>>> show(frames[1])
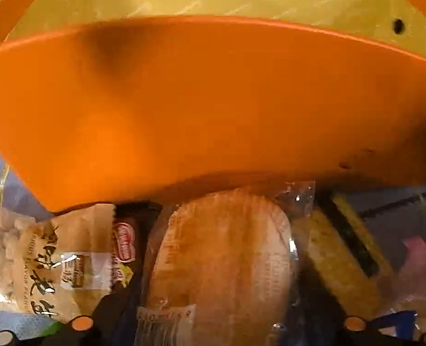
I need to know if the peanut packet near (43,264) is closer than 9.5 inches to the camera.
Yep
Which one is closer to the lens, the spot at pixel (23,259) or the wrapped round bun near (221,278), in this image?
The wrapped round bun near (221,278)
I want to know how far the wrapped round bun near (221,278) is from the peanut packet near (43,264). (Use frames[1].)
3.8 inches
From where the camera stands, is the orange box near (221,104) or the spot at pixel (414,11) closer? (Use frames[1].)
The orange box near (221,104)
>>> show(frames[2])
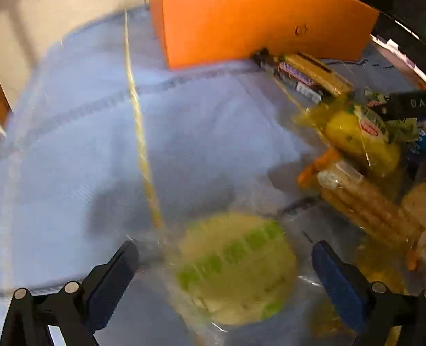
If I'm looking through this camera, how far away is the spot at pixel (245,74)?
7.6 inches
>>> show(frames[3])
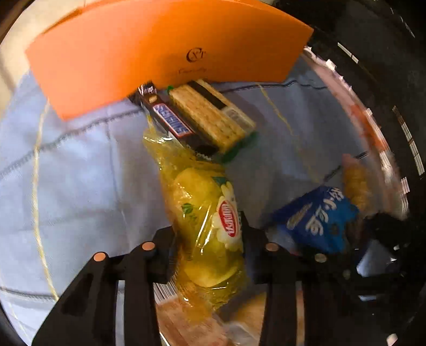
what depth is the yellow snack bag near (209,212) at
3.4 inches
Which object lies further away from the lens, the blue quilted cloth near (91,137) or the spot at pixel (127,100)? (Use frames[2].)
The spot at pixel (127,100)
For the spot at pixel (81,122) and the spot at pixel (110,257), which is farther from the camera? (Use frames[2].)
The spot at pixel (81,122)
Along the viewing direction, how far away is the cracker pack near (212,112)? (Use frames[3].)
5.3 inches
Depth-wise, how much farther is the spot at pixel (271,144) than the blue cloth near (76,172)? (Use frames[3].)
2.1 inches
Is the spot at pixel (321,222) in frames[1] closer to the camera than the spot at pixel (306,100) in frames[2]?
Yep
